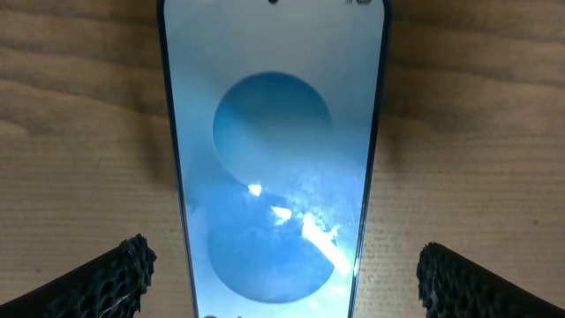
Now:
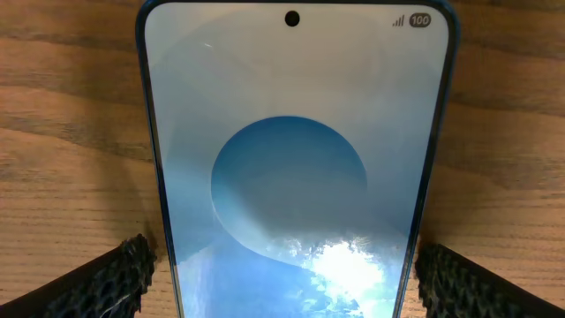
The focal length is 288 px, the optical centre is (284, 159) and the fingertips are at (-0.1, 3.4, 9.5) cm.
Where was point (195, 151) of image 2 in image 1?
[200, 103]
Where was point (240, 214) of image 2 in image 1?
[236, 153]
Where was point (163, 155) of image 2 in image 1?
[176, 108]
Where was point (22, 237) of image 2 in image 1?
[54, 184]
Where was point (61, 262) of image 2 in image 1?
[86, 207]
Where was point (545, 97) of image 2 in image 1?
[461, 60]
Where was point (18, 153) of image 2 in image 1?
[54, 111]
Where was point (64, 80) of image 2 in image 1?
[97, 49]
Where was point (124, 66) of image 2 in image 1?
[145, 38]
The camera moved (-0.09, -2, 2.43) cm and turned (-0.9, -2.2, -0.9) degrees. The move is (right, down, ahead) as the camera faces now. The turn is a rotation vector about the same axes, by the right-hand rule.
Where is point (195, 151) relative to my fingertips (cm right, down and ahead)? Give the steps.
Same point in image 1: (200, 103)
Lens distortion: small
Without the rotation = (200, 103) rotated by (0.9, 2.2, 0.9) degrees = (213, 98)
Disparity in y = 98 - 151 = -53 px
Pixels from centre = 98 - 159 = -61 px
Depth = (focal length · move down - pixels from centre · move ahead) / disparity = (288 · (-2) - (-61) · 2.43) / (-53) = (-576 - (-148.23)) / (-53) = -427.77 / (-53) = 8.1 cm
Right of the camera = (x - centre x) · depth / focal length = (195 - 284) · 8.1 / 288 = -2.5 cm
Down from the camera = (y - centre y) · depth / focal length = (151 - 159) · 8.1 / 288 = -0.2 cm
From the fingertips = (right, down, depth) - fingertips = (-2.5, -0.2, 8.1) - (-0.1, 3.4, 9.5) = (-2.4, -3.6, -1.4) cm
Between the fingers? no
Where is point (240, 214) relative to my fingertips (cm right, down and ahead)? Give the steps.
Same point in image 1: (236, 153)
Lens distortion: small
Without the rotation = (236, 153) rotated by (0.9, 2.2, 0.9) degrees = (247, 148)
Disparity in y = 148 - 214 = -66 px
Pixels from centre = 148 - 159 = -11 px
Depth = (focal length · move down - pixels from centre · move ahead) / disparity = (288 · (-2) - (-11) · 2.43) / (-66) = (-576 - (-26.73)) / (-66) = -549.27 / (-66) = 8.3 cm
Right of the camera = (x - centre x) · depth / focal length = (240 - 284) · 8.3 / 288 = -1.3 cm
Down from the camera = (y - centre y) · depth / focal length = (214 - 159) · 8.3 / 288 = 1.6 cm
From the fingertips = (right, down, depth) - fingertips = (-1.3, 1.6, 8.3) - (-0.1, 3.4, 9.5) = (-1.2, -1.8, -1.2) cm
Between the fingers? no
